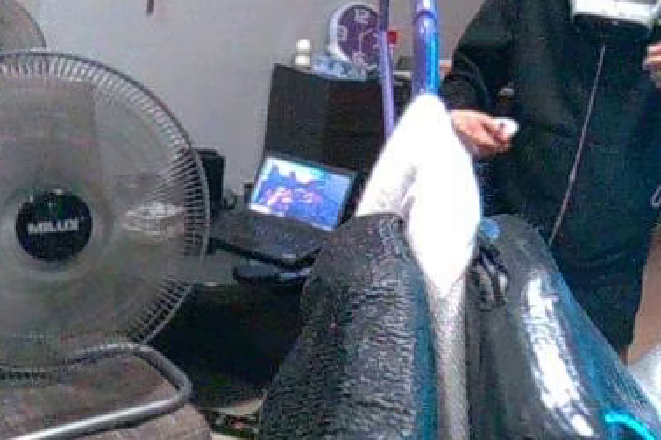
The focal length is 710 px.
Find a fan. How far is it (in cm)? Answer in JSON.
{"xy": [25, 216], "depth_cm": 94.8}
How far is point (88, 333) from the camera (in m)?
1.050
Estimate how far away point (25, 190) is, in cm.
95.7
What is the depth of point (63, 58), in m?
0.979
